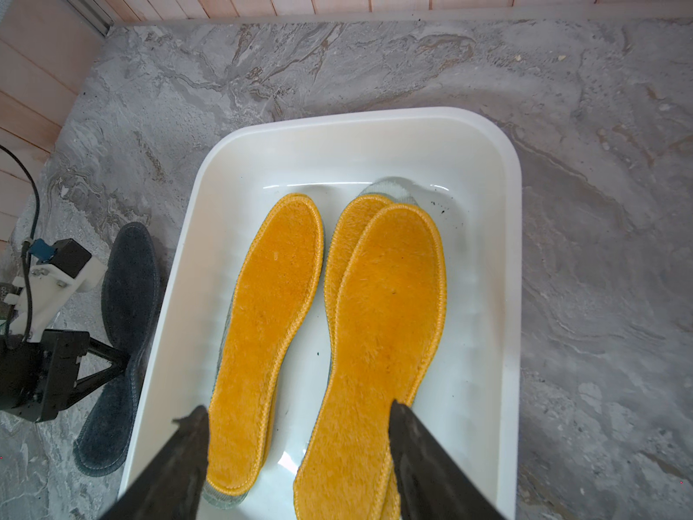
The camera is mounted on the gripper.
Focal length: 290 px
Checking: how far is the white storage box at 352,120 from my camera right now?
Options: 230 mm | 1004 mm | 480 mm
230 mm
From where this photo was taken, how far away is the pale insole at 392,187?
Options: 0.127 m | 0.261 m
0.261 m
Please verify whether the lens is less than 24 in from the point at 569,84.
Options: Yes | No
Yes
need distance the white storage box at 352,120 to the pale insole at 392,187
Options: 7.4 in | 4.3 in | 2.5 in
2.5 in
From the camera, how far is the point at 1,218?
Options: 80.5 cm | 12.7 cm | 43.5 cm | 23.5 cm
43.5 cm
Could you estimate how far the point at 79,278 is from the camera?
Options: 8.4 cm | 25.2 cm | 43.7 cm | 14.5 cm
25.2 cm
